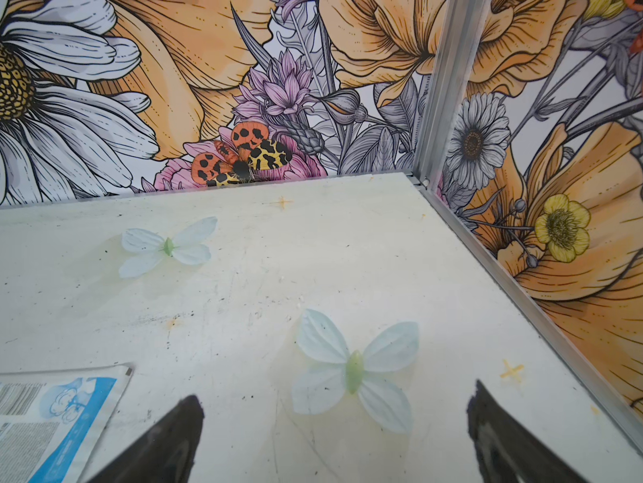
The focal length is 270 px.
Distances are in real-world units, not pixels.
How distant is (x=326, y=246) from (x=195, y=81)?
0.26 metres

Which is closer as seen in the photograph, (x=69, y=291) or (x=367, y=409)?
(x=367, y=409)

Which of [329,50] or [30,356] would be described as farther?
[329,50]

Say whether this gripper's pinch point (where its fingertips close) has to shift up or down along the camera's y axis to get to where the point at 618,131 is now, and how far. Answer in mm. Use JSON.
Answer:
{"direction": "up", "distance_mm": 140}

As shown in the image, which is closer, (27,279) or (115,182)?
(27,279)

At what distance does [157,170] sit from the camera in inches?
16.35

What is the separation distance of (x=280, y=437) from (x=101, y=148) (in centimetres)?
41.4

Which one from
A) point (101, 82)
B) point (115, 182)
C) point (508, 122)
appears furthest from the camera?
point (115, 182)

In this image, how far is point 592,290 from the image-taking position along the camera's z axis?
0.24m

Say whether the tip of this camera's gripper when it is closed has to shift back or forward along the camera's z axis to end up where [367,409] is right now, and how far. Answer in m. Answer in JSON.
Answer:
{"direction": "forward", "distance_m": 0.090}

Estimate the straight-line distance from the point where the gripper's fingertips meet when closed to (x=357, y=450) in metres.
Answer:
0.10

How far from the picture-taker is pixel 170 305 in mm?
251

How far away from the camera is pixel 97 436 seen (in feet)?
0.56

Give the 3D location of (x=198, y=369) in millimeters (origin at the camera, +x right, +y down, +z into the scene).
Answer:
(-92, 91, 206)

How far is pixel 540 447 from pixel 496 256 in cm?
34.7

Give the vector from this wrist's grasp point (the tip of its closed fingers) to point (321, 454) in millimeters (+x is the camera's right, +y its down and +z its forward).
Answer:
(-4, 70, 72)

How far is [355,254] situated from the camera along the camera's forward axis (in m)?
0.30

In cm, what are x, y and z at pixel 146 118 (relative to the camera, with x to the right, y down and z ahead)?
(-22.6, -14.8, 37.4)

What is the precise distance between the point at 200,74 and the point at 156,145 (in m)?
0.11

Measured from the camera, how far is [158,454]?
7.0 cm

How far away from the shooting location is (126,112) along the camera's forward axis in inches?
14.42

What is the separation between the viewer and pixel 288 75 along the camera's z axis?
37.4 centimetres

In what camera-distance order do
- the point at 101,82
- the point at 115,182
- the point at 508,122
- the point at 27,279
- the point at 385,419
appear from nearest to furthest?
the point at 385,419 < the point at 27,279 < the point at 508,122 < the point at 101,82 < the point at 115,182

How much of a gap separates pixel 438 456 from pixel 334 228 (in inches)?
8.96

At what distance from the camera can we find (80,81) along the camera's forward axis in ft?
1.12

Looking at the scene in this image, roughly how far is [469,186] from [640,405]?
281 millimetres

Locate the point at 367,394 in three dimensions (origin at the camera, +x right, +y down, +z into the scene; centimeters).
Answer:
(3.4, 10.3, 18.8)
